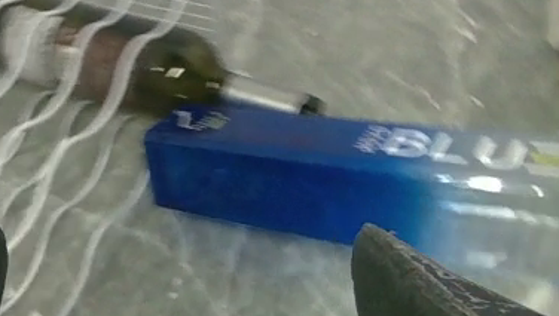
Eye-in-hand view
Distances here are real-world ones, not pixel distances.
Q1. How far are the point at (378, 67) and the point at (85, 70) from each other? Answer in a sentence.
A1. The Euclidean distance from the point at (378, 67) to the point at (85, 70) measures 24.2 centimeters.

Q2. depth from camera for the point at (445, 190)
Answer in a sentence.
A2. The point at (445, 190) appears at a camera distance of 35.1 centimeters.

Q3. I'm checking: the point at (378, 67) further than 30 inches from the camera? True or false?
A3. false

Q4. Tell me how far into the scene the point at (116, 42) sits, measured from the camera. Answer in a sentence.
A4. The range from the camera to the point at (116, 42) is 46.8 centimeters.

